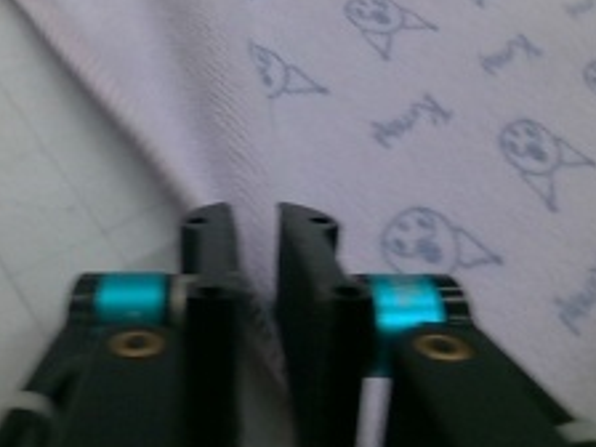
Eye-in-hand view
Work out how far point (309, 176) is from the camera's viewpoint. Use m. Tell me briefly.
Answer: Depth: 0.129 meters.
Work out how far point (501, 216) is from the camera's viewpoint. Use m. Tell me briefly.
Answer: Depth: 0.146 meters.
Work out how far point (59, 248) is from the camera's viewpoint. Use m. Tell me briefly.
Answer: Depth: 0.107 meters.
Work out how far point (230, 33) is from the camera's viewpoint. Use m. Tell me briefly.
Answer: Depth: 0.143 meters.
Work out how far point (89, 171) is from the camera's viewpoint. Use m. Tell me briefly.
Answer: Depth: 0.119 meters.
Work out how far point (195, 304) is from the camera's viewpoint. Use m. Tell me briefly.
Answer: Depth: 0.073 meters.
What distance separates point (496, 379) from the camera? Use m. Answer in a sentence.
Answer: Its depth is about 0.068 meters.
